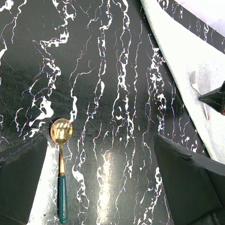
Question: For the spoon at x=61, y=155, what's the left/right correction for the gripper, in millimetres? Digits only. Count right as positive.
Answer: -76

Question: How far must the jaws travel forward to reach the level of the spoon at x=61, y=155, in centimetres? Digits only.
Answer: 7.7

